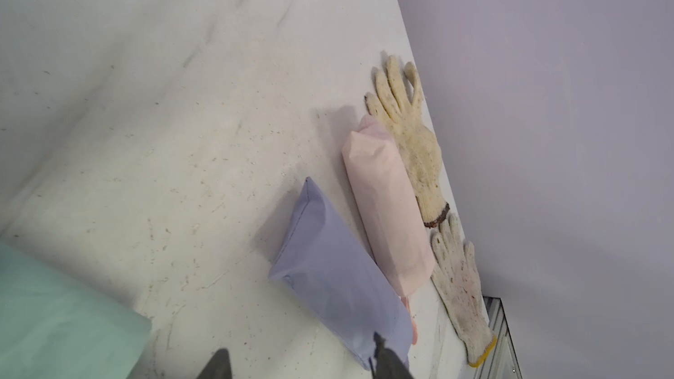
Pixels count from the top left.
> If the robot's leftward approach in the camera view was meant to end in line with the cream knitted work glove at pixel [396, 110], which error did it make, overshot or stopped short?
Overshot
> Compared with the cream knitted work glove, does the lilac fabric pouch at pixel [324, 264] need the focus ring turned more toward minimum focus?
Yes
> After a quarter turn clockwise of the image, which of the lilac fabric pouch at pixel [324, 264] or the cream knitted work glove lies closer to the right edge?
The cream knitted work glove
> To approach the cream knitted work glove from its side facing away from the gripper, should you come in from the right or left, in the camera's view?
Right
